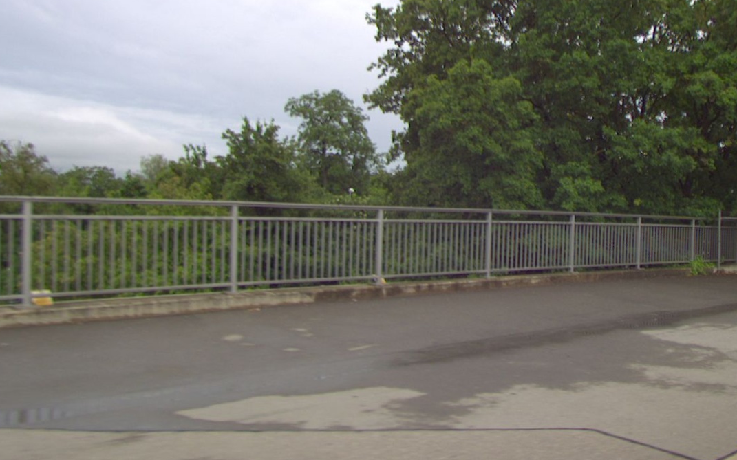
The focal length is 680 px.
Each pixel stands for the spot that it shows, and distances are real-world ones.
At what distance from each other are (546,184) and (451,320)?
39.0 feet

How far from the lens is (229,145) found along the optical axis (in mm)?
37869

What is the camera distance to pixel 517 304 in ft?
31.8

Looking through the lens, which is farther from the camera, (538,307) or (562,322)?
(538,307)

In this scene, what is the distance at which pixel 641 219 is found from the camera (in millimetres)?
17358

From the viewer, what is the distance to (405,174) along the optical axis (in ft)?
70.4

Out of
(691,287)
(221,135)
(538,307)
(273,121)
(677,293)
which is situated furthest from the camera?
(273,121)

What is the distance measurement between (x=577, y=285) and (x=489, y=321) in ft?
15.0

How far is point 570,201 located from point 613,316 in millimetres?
6733

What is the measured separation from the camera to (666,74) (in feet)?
53.9

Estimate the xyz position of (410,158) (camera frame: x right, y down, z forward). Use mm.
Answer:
(1335, -2142, 21182)

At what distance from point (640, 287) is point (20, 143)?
50.9 metres

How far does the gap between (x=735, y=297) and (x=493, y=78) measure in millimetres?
7489

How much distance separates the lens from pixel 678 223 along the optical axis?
1910 cm

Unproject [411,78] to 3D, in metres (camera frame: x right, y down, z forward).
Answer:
(1.35, -4.53, 21.05)

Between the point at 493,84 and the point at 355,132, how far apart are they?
55018 mm

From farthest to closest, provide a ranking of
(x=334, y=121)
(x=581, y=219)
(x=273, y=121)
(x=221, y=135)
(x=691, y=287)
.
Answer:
(x=334, y=121) > (x=273, y=121) > (x=221, y=135) > (x=581, y=219) > (x=691, y=287)

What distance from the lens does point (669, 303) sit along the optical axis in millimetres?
10066

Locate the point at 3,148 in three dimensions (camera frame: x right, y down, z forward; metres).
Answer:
(-25.77, -5.66, 51.30)

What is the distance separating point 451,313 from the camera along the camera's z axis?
8.79 metres

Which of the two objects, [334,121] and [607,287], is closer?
[607,287]

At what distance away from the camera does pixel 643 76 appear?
19862mm

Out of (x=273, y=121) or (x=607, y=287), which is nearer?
(x=607, y=287)
